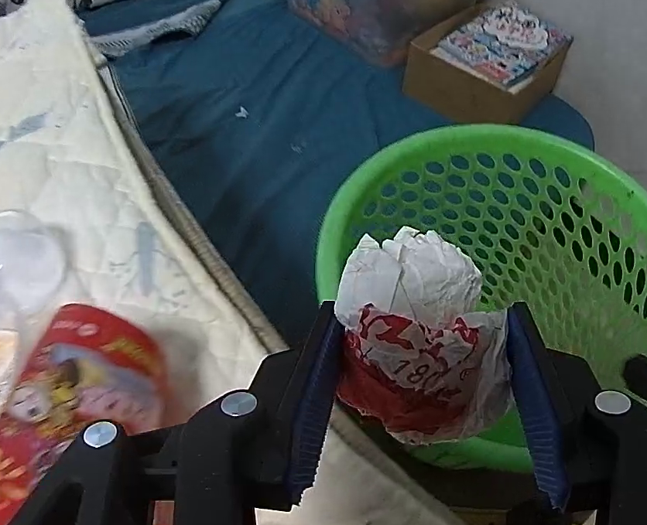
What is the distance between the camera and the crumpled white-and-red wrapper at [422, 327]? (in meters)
about 0.102 m

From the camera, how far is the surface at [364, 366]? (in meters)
about 0.109 m

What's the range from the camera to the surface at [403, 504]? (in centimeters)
about 18.0 cm

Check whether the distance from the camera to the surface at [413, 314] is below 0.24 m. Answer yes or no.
yes

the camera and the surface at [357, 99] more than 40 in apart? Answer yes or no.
no

